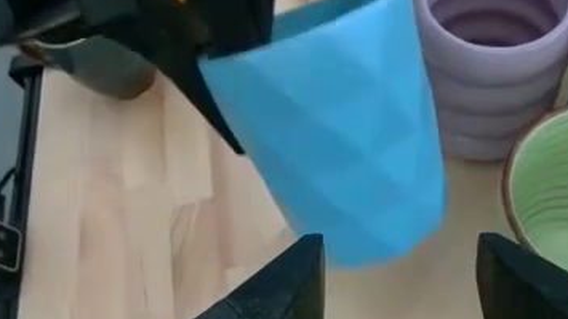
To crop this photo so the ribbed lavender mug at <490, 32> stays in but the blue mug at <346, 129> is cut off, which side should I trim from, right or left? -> left
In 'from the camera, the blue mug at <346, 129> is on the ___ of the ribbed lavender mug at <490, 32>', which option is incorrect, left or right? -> right
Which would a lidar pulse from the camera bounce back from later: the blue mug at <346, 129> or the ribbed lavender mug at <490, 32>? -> the ribbed lavender mug
